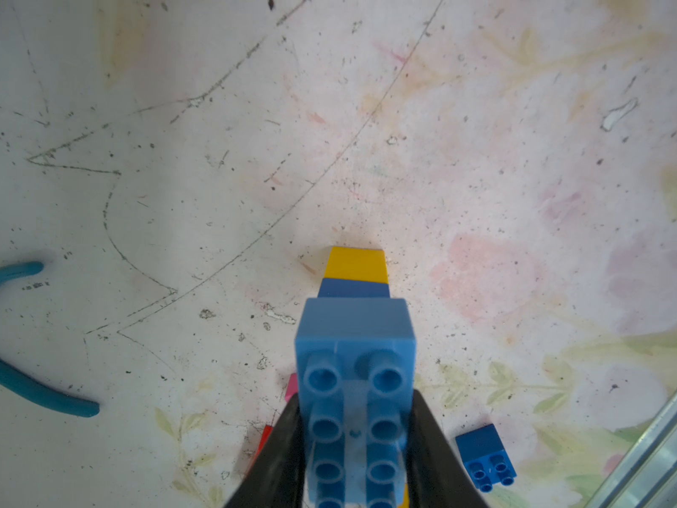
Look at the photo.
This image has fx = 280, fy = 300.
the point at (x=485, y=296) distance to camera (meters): 0.177
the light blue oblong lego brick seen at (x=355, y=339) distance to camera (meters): 0.074
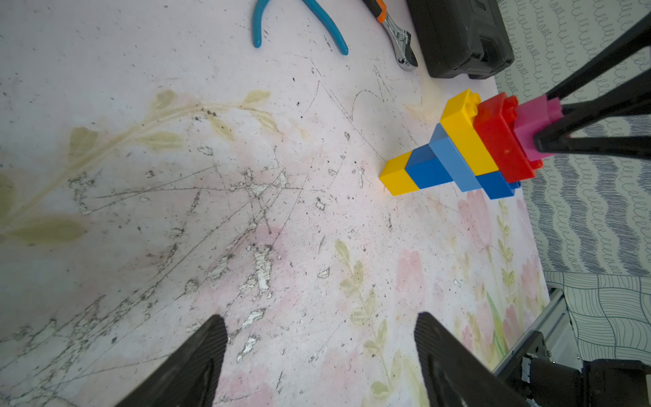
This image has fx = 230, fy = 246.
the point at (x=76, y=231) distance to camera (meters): 0.136
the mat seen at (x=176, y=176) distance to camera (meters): 0.168
